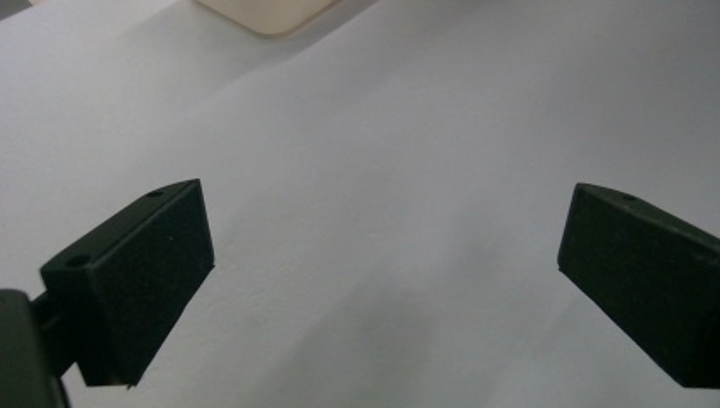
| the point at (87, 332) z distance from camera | 6.2 cm |
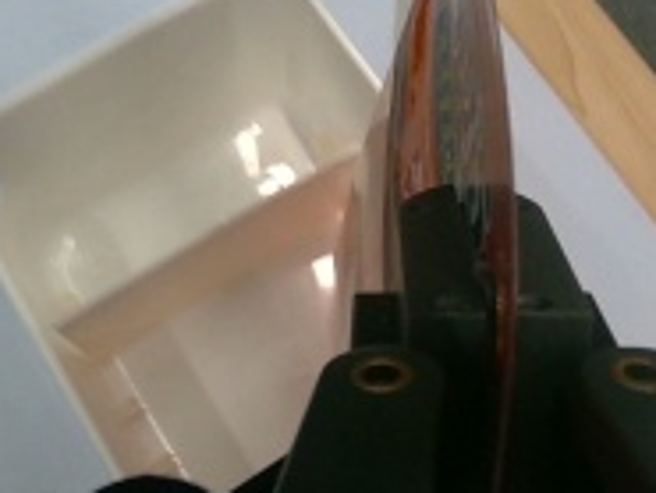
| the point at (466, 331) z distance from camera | 8.1 cm |
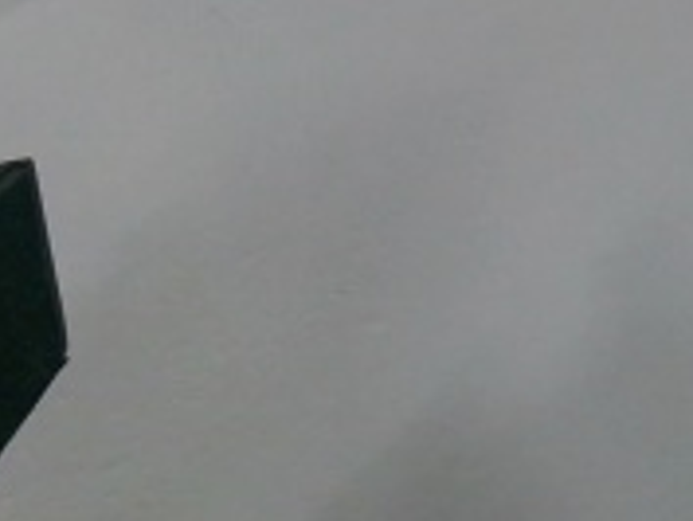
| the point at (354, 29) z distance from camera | 20.9 cm |
